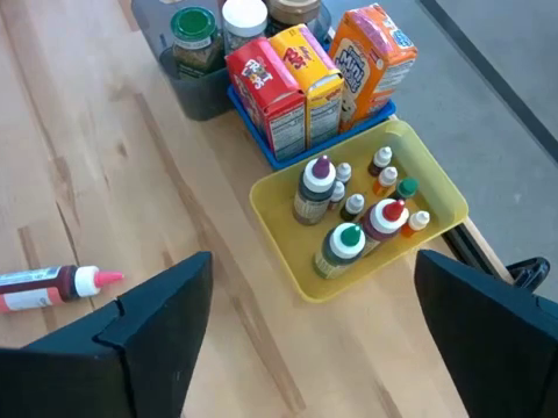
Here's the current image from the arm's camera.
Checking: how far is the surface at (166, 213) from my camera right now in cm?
41.3cm.
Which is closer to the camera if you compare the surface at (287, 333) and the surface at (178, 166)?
The surface at (287, 333).
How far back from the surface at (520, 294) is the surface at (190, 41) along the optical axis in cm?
28.8cm.
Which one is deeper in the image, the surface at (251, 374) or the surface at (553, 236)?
The surface at (553, 236).
